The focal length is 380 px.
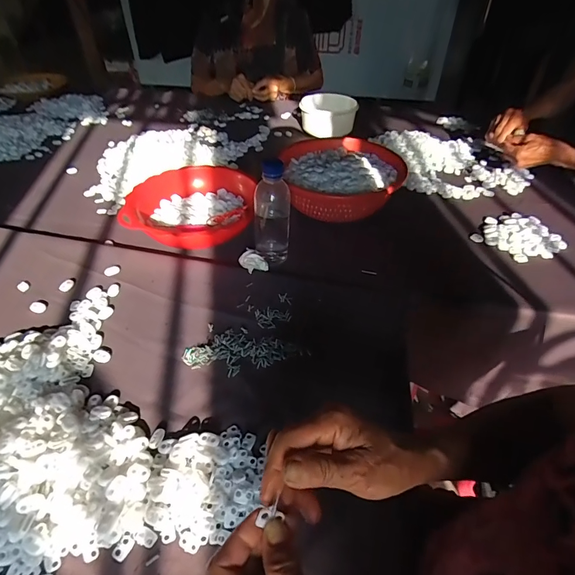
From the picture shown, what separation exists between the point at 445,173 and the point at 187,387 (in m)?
0.78

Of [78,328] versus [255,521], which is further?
[78,328]

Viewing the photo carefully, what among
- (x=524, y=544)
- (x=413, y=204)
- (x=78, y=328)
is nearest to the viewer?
(x=524, y=544)

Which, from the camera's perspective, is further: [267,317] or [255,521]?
[267,317]

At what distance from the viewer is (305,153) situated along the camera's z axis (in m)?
0.82

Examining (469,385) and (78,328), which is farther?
(469,385)

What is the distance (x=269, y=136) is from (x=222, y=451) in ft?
3.00

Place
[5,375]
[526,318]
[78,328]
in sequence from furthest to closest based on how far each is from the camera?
[526,318] > [78,328] > [5,375]

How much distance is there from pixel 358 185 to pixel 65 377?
0.54 meters

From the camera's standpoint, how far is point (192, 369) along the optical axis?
48.5 centimetres

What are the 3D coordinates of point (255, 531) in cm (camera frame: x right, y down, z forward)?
(-2.1, 15.8, 24.6)

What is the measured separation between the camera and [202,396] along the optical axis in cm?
45.8

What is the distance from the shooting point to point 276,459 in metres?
0.26

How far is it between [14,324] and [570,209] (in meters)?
1.04

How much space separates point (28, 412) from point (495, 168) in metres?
1.00

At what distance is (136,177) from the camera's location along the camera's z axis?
0.85 meters

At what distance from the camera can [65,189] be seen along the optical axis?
862 mm

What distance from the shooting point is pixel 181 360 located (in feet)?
1.63

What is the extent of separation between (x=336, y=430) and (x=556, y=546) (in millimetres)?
133

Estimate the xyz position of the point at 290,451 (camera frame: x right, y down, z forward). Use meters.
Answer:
(0.002, 0.112, 0.261)

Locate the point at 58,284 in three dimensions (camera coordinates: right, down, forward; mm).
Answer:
(-357, -4, 595)

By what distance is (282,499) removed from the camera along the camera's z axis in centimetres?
26.4

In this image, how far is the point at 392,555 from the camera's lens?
0.33m
